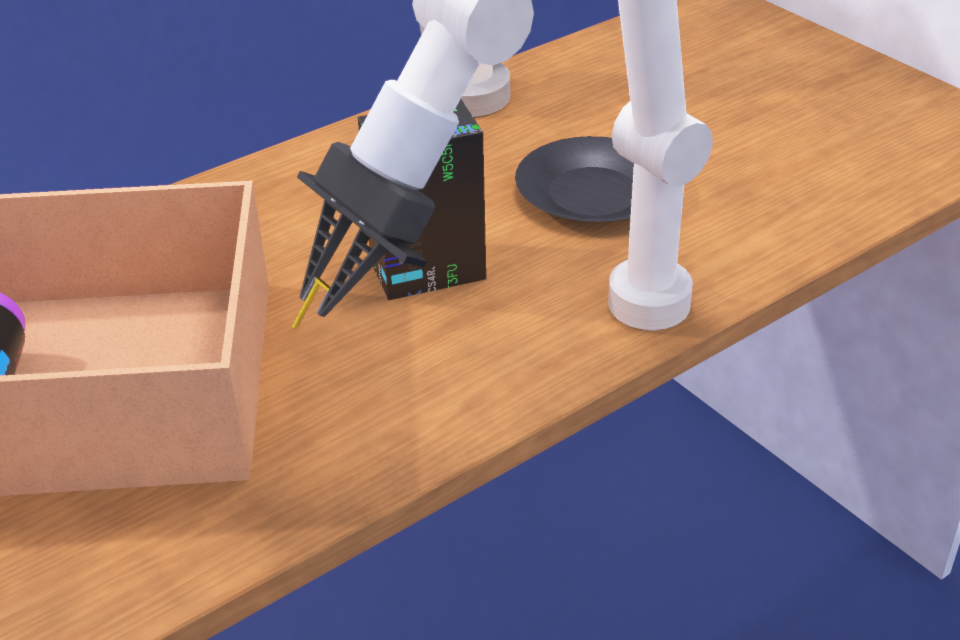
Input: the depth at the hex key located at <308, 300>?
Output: Approx. 0.95 m.
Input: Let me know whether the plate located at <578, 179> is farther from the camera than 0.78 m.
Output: Yes.
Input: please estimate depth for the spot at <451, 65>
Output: Approx. 0.88 m.
